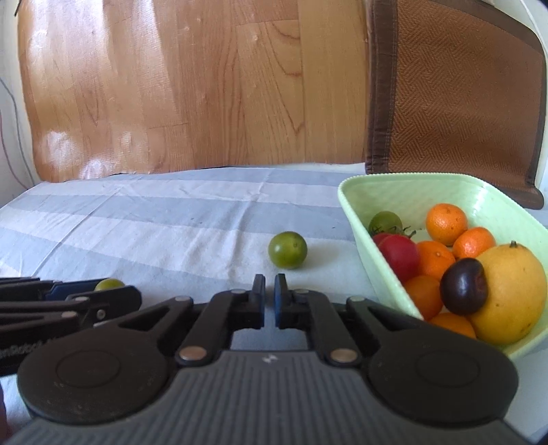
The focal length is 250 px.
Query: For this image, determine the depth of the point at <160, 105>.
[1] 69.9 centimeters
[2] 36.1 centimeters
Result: 2
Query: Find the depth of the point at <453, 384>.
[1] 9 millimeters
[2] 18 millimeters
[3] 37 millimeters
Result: 3
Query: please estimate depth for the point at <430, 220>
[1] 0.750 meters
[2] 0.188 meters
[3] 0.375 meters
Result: 2
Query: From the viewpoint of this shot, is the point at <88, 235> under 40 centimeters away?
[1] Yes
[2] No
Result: 1
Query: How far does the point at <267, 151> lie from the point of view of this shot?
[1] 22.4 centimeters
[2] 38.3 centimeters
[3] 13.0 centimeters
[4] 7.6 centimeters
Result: 2
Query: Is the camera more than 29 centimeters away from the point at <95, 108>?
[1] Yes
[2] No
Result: 1
